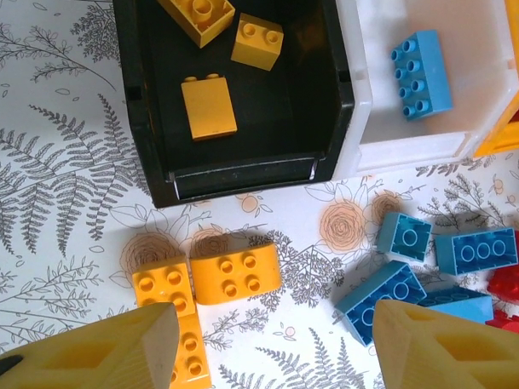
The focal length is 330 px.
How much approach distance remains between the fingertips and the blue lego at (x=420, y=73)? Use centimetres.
approximately 20.4 centimetres

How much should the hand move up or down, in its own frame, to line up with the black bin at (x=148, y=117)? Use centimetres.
up: 3.5 centimetres

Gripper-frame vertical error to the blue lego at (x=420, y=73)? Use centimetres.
up: 4.5 centimetres

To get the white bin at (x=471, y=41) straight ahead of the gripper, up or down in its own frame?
up

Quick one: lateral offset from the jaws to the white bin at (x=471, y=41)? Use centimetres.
right: 14.3 centimetres

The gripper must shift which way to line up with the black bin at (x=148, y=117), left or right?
left

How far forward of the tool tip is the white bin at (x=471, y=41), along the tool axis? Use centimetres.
approximately 19.2 centimetres

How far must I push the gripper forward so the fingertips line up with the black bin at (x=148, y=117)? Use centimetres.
approximately 9.3 centimetres

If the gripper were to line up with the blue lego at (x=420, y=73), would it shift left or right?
right

